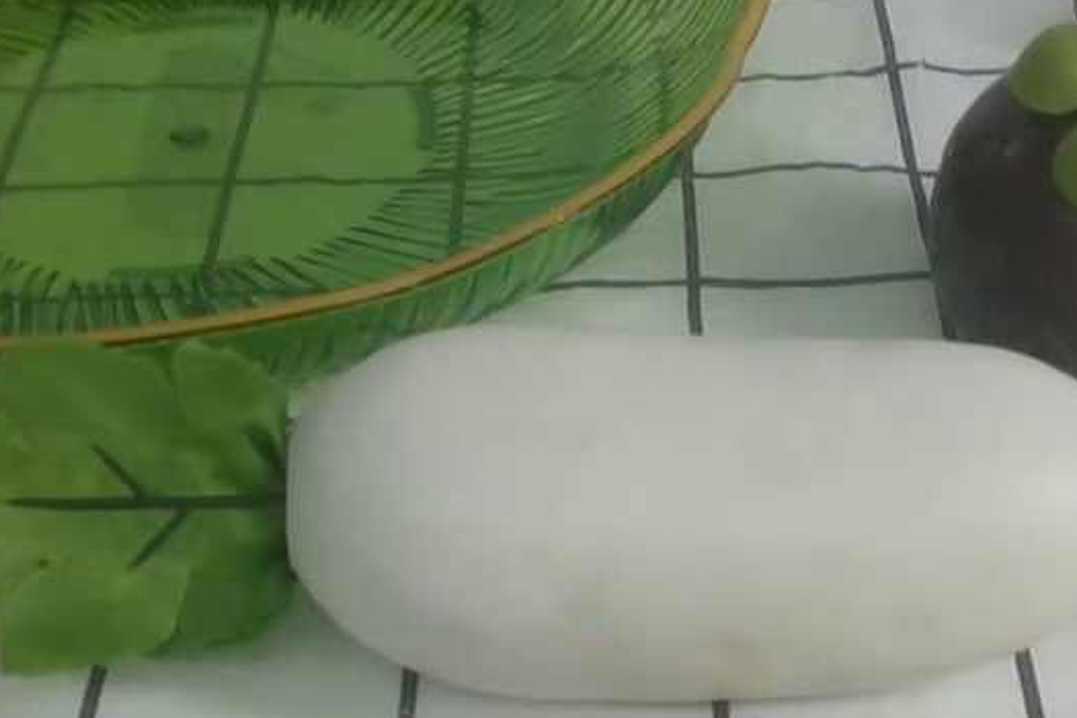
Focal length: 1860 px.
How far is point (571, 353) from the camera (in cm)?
27.8
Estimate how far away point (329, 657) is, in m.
0.29
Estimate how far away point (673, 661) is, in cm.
27.0
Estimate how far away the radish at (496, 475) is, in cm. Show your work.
Real span ≈ 5.6 cm
Edges: (488, 692), (503, 325)
Span in the image = √((503 − 488)² + (692 − 325)²) = 367 px
Distance = focal length × real span / span in the image = 1860 × 5.6 / 367 = 28.4 cm
